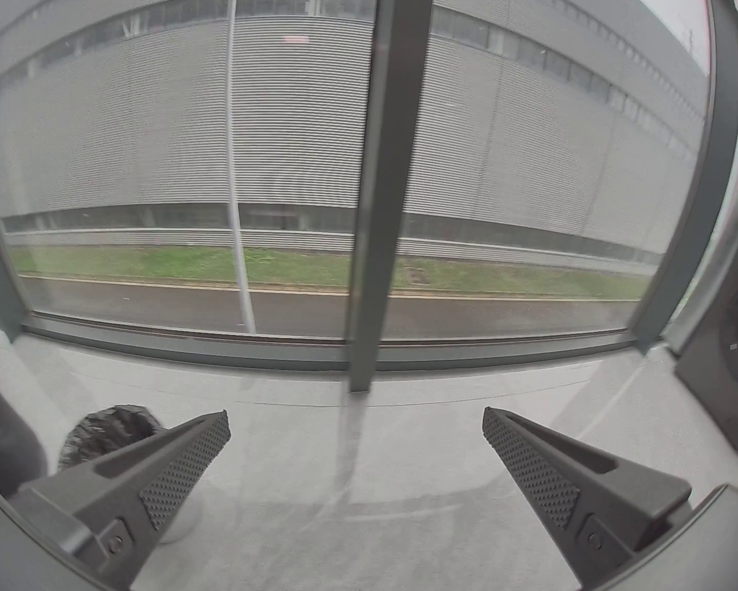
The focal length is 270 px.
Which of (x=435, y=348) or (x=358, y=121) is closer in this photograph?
(x=358, y=121)

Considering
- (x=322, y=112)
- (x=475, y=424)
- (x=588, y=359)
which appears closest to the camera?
(x=322, y=112)

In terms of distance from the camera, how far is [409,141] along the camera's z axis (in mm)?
418

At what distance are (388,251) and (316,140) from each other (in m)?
0.304

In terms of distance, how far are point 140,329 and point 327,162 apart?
0.818 metres

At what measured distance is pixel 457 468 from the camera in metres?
0.597

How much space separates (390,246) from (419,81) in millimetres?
305

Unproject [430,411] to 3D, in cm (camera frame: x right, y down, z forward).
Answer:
(17.6, 33.1, 73.2)

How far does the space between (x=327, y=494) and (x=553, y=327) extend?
3.415 feet

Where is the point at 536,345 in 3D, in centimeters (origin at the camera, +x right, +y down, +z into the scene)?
(65.8, 20.1, 96.4)

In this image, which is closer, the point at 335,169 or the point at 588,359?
the point at 335,169

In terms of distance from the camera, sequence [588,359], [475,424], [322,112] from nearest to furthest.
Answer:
1. [322,112]
2. [475,424]
3. [588,359]

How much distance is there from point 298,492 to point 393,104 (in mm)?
780

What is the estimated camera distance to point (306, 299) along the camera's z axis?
2.617 ft

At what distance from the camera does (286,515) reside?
458 millimetres

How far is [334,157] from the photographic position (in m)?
0.571

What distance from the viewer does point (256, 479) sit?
50.6 cm

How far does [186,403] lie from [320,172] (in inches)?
27.46

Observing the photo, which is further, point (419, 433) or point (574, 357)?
point (574, 357)

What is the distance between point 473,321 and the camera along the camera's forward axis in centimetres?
91.6

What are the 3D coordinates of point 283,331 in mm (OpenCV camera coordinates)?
(-280, 119, 856)

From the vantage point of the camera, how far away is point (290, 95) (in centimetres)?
47.3

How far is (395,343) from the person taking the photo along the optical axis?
0.889m
